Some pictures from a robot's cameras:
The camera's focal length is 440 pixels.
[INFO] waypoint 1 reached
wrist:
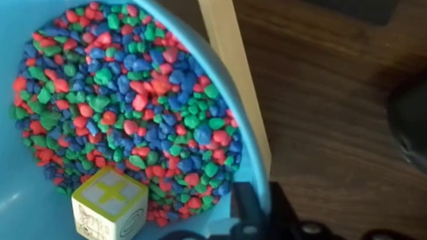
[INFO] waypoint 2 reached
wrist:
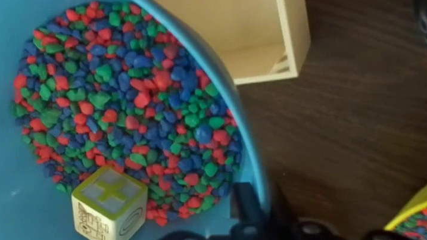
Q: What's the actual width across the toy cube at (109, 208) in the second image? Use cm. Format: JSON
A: {"answer_cm": 4.1}
